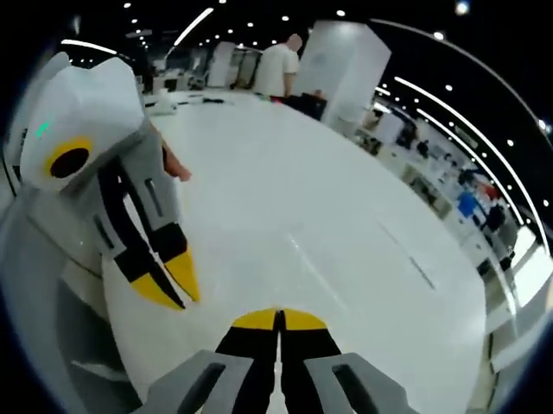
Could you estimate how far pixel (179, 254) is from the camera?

Maybe 0.116 meters.

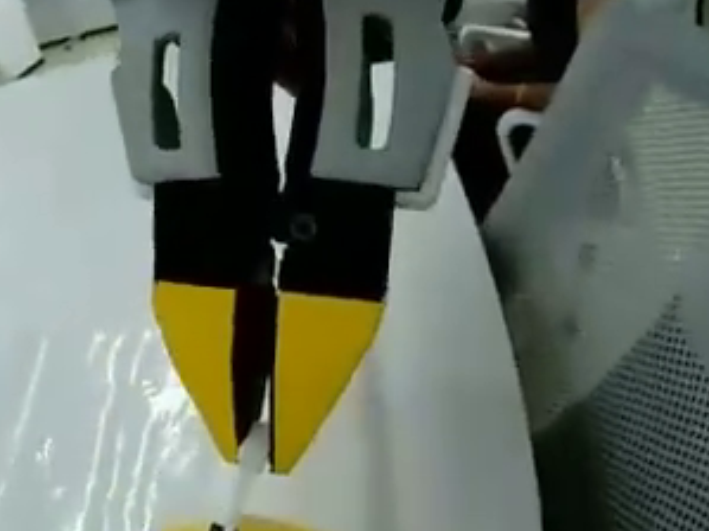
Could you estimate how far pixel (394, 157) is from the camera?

Maybe 0.100 meters.

